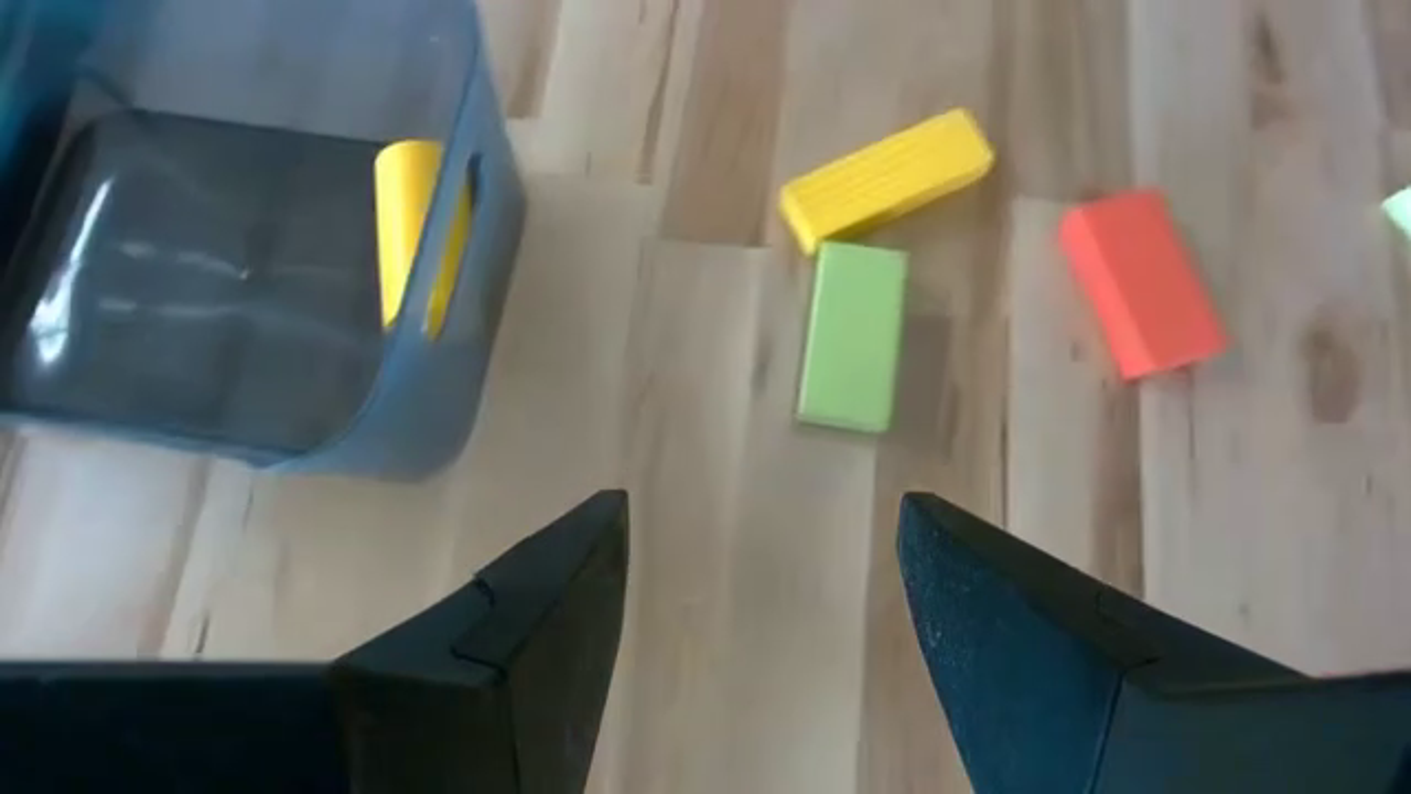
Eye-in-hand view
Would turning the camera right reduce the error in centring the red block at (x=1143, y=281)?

Yes

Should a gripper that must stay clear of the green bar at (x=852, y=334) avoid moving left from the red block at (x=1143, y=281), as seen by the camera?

Yes

